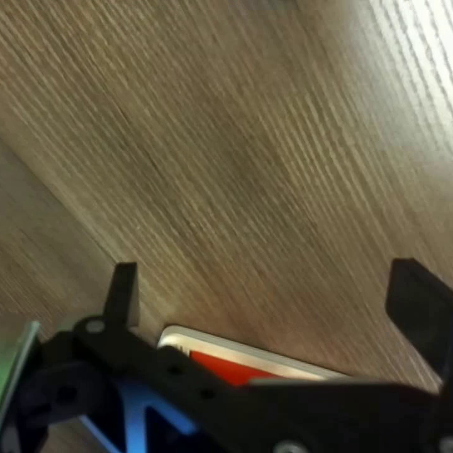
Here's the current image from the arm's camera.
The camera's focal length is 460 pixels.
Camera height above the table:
22 cm
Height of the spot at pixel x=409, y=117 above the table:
0 cm
